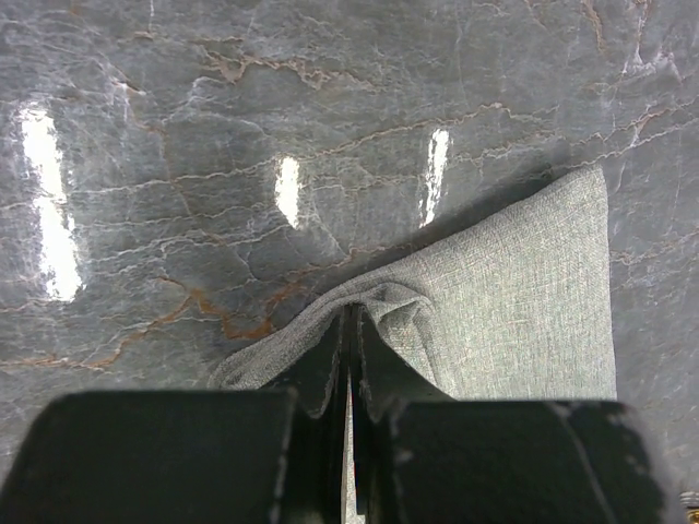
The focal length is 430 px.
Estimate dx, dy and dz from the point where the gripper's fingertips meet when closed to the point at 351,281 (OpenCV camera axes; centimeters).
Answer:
(0.0, -1.3, 0.4)

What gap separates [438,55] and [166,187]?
9.3 centimetres

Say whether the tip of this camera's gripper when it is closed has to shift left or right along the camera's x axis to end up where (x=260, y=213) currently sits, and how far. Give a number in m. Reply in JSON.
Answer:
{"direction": "left", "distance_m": 0.028}

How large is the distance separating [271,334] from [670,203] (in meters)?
0.199

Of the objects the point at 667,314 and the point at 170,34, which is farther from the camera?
the point at 667,314

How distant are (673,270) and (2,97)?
0.289 meters

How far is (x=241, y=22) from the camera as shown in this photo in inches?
4.42

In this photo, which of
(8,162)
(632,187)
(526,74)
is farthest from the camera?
(632,187)

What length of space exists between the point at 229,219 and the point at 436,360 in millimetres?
100

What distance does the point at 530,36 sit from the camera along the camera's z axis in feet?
0.475

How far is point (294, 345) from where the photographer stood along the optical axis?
0.482 feet

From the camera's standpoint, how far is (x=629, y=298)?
0.734 ft

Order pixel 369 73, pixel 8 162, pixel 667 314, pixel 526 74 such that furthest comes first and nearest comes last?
1. pixel 667 314
2. pixel 526 74
3. pixel 369 73
4. pixel 8 162

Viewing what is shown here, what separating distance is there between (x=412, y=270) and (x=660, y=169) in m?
0.133

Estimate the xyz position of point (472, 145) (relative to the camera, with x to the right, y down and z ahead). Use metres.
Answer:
(0.042, -0.042, 0.153)

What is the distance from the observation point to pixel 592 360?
215mm

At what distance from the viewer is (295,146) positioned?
13.0 cm

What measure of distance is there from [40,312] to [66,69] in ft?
0.219

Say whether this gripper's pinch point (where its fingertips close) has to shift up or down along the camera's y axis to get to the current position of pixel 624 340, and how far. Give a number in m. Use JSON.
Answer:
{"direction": "down", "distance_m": 0.024}

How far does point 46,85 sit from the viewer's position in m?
0.102

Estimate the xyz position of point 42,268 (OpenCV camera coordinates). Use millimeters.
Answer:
(-86, 1, 117)

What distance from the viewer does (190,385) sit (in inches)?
5.80

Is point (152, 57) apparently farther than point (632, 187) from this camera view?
No

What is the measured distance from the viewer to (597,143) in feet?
0.573

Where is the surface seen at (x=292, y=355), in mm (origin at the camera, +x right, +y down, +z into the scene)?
(-22, 31, 146)

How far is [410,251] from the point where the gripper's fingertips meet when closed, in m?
0.034

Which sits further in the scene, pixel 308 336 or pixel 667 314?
pixel 667 314
